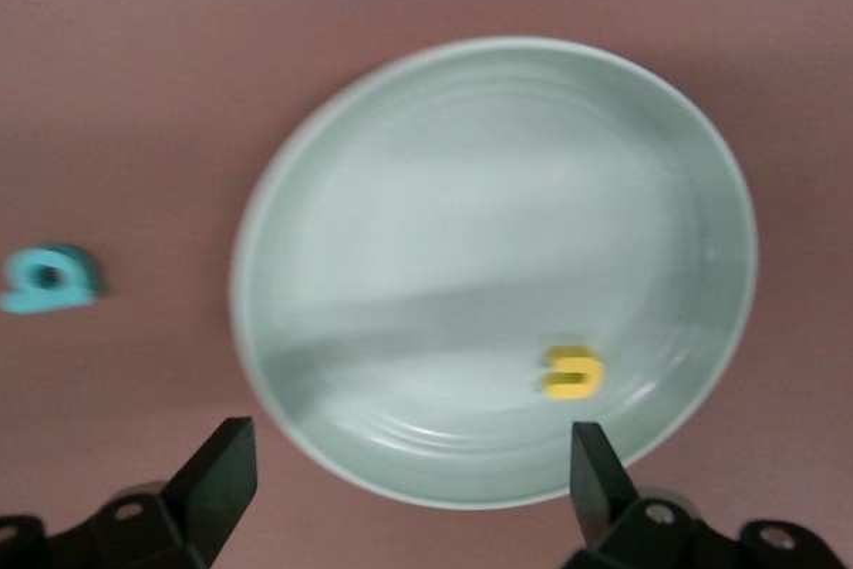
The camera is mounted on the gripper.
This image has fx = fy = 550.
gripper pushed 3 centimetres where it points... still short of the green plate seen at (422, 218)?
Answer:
Yep.
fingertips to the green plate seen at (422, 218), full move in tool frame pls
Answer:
0.1 centimetres left, 5.9 centimetres up and 6.0 centimetres forward.
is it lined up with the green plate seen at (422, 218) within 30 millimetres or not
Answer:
Nope.
